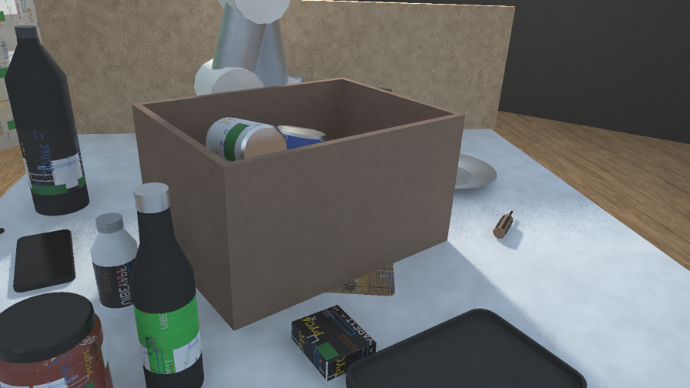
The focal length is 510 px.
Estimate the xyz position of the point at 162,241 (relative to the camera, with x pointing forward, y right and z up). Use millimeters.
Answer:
(470, -168, -44)

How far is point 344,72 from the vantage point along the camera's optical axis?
133.4cm

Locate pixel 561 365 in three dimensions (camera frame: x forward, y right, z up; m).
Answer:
(0.593, 0.251, -0.199)

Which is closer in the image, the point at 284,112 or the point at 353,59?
the point at 284,112

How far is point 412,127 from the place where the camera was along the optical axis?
712mm

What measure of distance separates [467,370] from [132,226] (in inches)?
23.33

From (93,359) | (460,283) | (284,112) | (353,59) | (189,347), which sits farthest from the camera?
(353,59)

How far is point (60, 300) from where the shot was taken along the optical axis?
47.1 centimetres

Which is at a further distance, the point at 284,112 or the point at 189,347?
the point at 284,112

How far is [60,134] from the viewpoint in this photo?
847 millimetres

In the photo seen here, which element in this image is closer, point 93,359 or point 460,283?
point 93,359

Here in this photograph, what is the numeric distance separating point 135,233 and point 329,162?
0.402 m

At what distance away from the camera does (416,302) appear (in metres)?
0.705

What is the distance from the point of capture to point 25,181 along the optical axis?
3.333 ft

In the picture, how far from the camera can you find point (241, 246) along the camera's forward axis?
1.962ft

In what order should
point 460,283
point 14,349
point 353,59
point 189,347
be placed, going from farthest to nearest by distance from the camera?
1. point 353,59
2. point 460,283
3. point 189,347
4. point 14,349

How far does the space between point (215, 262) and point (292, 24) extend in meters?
0.807

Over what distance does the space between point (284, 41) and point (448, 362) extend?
0.933 metres

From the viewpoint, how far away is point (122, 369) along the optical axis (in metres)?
0.572

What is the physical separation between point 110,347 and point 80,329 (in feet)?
0.599

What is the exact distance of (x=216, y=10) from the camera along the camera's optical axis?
1.219 metres

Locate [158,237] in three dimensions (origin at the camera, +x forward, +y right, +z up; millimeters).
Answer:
(467, -171, -40)

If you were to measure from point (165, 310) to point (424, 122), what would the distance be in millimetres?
431
